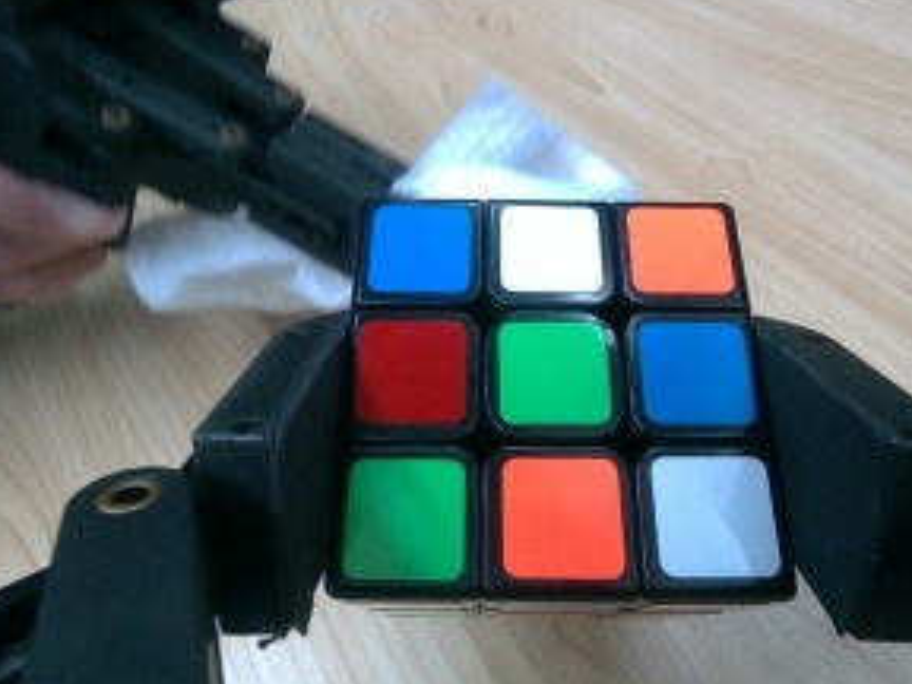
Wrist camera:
Considering only the image's vertical axis, to reach the wipe at pixel (505,153), which way does the cube at pixel (552,400) need to move?
A) up
B) down
A
Is the cube at pixel (552,400) thinner than 3 centimeters across?
A) No
B) Yes
A
The wipe at pixel (505,153) is the goal; which way does the cube at pixel (552,400) move relative to the camera: farther or closer?
A) closer
B) farther
B
